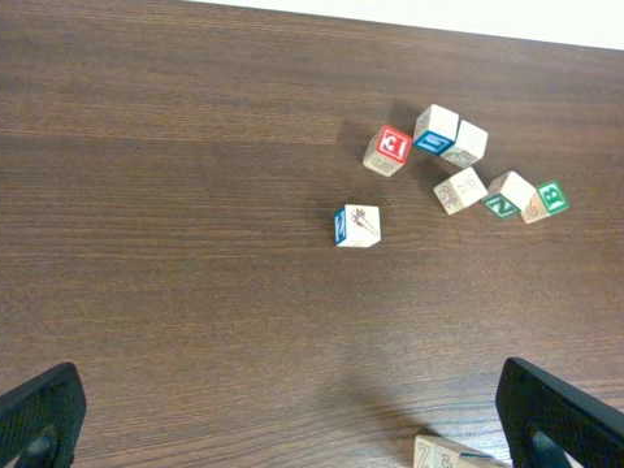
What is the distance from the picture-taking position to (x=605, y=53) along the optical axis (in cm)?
55.8

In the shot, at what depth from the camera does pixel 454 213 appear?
0.43 m

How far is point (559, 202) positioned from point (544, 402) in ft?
1.33

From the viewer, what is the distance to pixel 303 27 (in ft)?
1.42

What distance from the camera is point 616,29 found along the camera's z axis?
522mm

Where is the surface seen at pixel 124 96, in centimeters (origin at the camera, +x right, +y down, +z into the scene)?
(-16.5, -12.0, 36.1)

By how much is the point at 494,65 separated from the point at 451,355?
336 mm

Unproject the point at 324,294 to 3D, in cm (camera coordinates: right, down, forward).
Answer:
(1.0, 5.2, 36.6)

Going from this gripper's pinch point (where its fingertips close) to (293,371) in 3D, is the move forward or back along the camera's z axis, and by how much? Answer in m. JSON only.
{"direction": "forward", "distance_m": 0.246}

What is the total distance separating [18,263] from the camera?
0.30 m

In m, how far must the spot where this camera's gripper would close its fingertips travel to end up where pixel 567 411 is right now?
0.05

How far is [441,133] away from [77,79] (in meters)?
0.33

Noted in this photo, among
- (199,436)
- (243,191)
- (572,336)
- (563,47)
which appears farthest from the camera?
(563,47)

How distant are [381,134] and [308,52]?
12.1 centimetres

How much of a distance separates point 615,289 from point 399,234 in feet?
0.83

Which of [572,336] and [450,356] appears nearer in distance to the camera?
[450,356]

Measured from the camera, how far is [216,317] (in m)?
0.34

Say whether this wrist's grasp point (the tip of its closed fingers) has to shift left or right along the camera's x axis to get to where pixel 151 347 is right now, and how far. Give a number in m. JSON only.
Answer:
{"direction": "left", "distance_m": 0.117}

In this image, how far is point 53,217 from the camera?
12.58 inches

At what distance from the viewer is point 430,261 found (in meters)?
0.40

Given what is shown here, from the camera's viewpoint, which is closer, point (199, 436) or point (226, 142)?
point (199, 436)

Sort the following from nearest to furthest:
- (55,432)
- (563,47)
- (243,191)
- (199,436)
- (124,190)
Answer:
(55,432) → (199,436) → (124,190) → (243,191) → (563,47)

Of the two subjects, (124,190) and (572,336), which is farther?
(572,336)

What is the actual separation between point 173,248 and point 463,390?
28.1cm

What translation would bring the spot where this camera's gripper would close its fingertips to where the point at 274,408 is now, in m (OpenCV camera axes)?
(-0.024, 0.103, 0.235)

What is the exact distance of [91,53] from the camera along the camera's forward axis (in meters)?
0.36

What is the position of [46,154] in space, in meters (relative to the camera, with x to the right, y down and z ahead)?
(-0.215, -0.065, 0.330)
